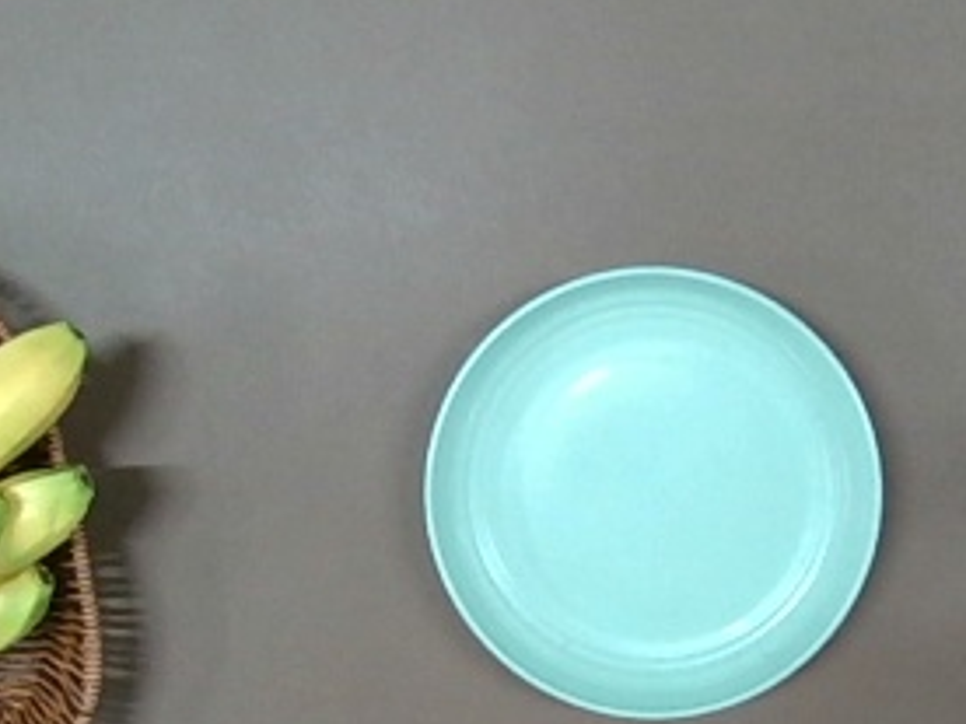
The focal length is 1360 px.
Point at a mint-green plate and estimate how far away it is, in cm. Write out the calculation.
Pixel: (652, 477)
Edges: (425, 493), (880, 493)
Apparent span = 880 - 425 = 455 px
Actual span ≈ 19.8 cm
Depth = focal length · actual span / apparent span = 1360 · 19.8 / 455 = 59.2 cm
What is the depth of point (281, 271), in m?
0.605
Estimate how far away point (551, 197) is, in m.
0.594
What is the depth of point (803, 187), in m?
0.587
